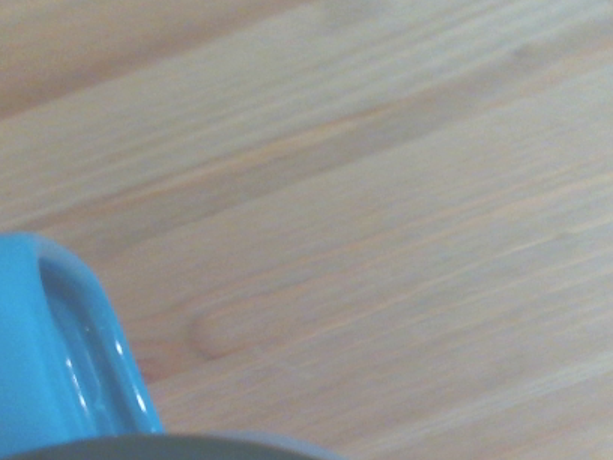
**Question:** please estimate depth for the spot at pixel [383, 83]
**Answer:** 31 centimetres

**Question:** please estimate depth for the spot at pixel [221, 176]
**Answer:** 31 centimetres

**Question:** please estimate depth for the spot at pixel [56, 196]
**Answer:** 31 centimetres

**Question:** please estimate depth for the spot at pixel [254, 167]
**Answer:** 31 centimetres

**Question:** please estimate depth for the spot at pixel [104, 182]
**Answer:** 31 centimetres

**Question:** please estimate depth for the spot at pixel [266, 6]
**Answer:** 32 centimetres

